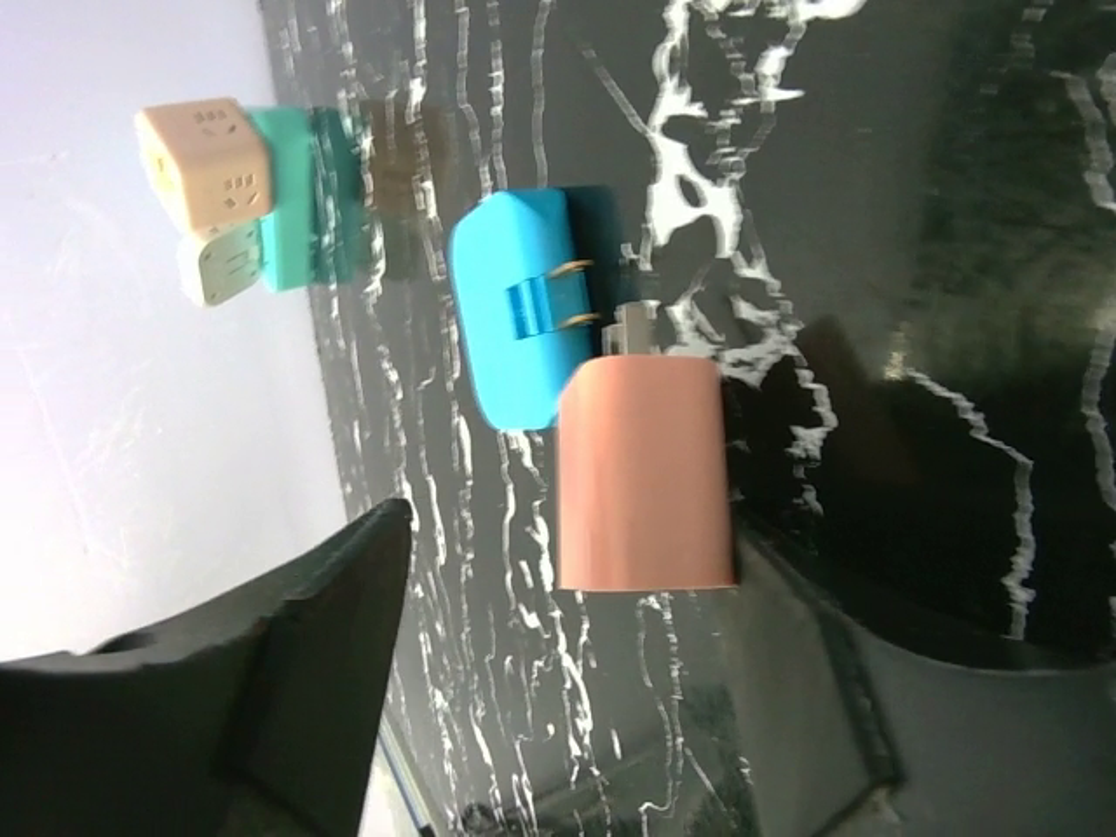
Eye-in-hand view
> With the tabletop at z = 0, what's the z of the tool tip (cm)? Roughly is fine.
To bring its tips level with the tabletop, the hand must descend 3 cm.
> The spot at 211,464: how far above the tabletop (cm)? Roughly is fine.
Relative to the tabletop, the height of the spot at 211,464 is 10 cm.
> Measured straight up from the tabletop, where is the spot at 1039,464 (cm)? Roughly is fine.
Measured up from the tabletop, the spot at 1039,464 is at 0 cm.
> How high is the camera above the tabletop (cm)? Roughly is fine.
The camera is 9 cm above the tabletop.
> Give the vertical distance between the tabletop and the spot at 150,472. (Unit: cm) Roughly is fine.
The spot at 150,472 is 15 cm above the tabletop.
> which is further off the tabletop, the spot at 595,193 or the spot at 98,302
The one that's higher is the spot at 98,302.
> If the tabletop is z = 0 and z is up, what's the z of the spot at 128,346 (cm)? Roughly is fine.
Relative to the tabletop, the height of the spot at 128,346 is 14 cm.
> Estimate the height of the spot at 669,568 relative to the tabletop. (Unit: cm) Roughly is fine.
Relative to the tabletop, the height of the spot at 669,568 is 3 cm.
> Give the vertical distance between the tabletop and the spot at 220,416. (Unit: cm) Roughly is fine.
Measured up from the tabletop, the spot at 220,416 is at 9 cm.
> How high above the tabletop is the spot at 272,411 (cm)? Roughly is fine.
The spot at 272,411 is 4 cm above the tabletop.
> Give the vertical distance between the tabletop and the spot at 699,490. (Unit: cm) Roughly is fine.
The spot at 699,490 is 2 cm above the tabletop.
